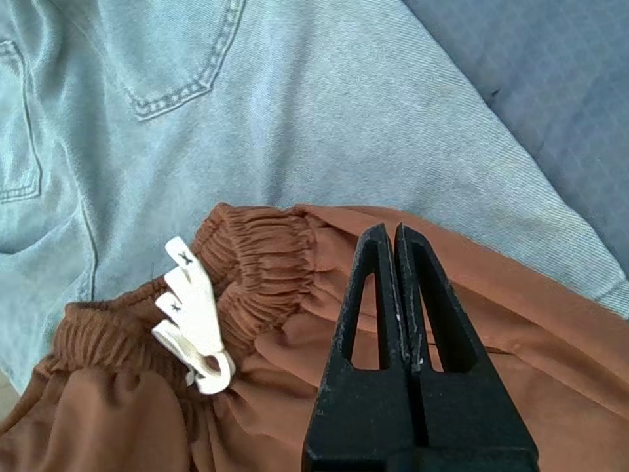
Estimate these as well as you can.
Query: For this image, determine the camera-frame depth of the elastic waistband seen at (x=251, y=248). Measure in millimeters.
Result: 220 millimeters
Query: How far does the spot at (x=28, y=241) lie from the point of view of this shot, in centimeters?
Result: 39.8 centimeters
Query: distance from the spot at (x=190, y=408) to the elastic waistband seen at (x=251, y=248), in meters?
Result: 0.114 meters
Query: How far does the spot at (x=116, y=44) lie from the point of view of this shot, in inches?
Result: 13.0 inches
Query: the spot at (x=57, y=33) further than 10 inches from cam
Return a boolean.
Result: true
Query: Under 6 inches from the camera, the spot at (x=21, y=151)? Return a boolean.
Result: false
